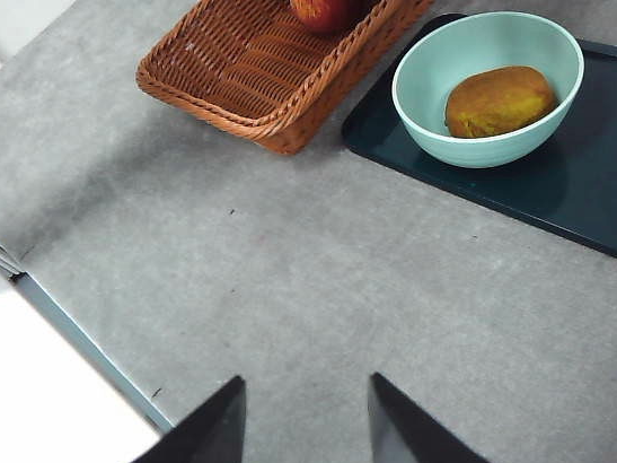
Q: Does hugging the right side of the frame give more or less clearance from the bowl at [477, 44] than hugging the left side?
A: less
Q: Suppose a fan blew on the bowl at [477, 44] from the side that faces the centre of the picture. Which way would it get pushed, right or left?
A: right
